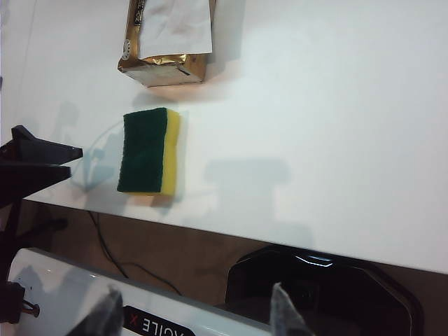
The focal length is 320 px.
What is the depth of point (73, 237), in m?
1.765
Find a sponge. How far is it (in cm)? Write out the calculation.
Location: (148, 150)
Edges: (146, 193), (152, 109)
Size in the image = sqrt((152 - 146)^2 + (193 - 109)^2) = 84 px
Physical size ≈ 10.3 cm
Distance from the camera = focal length * physical size / size in the image = 320 * 10.3 / 84 = 39.2 cm
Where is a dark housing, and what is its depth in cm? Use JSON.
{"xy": [322, 287], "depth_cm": 92.1}
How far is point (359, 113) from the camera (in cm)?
29.1
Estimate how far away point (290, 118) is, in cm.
32.5
